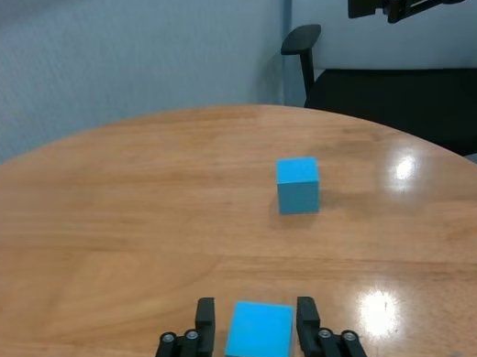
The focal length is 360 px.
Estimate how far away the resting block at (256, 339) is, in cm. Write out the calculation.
True size ≈ 3.0 cm
Edges: (228, 338), (290, 342)
Size in the image = √((290 − 228)² + (342 − 338)²) = 62 px
Distance = focal length × true size / size in the image = 360 × 3.0 / 62 = 17.4 cm
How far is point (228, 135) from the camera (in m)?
0.378
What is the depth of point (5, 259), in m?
0.287
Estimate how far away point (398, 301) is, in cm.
20.8
